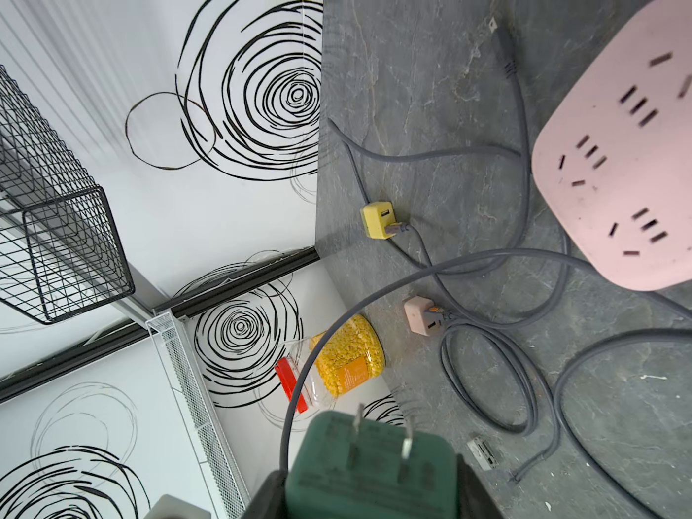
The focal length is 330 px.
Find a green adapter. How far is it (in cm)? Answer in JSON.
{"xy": [374, 475], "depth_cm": 8.1}
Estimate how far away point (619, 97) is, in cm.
14.4
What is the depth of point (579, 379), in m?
0.262
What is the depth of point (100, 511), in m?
0.648
